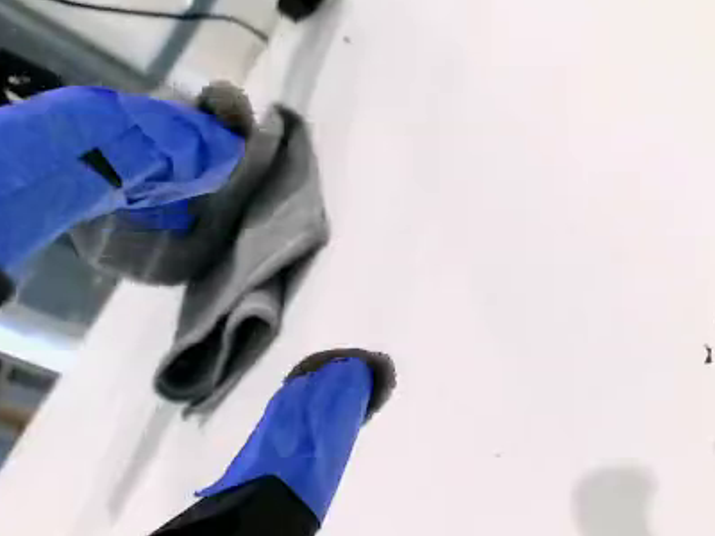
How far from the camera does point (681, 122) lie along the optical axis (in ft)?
0.68

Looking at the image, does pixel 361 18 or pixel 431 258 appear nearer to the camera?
pixel 431 258

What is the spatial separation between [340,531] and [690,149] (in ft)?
0.51

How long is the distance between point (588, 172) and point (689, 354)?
7.9 centimetres

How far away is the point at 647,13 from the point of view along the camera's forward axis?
9.73 inches

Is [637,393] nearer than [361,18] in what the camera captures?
Yes

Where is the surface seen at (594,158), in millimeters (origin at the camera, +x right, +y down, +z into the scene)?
(70, -32, 234)

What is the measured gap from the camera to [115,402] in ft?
2.05

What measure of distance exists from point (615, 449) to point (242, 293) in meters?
0.27

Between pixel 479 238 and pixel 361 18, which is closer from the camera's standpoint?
pixel 479 238

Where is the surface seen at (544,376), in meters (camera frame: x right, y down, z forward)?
(0.049, 0.028, 0.206)

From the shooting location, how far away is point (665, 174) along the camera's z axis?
20.4 cm

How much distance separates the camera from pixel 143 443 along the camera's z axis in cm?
49.9

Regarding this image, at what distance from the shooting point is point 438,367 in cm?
25.2

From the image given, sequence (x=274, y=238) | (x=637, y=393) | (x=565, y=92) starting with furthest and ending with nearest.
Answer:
(x=274, y=238), (x=565, y=92), (x=637, y=393)

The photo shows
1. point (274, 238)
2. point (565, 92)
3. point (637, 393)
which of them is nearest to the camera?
point (637, 393)

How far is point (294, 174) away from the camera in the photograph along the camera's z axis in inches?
19.14

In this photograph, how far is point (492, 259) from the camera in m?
0.26

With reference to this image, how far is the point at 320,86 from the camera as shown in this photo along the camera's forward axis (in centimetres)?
54.8

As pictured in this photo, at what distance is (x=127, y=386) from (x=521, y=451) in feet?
1.53

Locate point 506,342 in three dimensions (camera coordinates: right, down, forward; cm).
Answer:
(4.3, 2.1, 22.8)

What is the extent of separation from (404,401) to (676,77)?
0.13 meters

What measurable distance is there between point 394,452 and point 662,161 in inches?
4.63
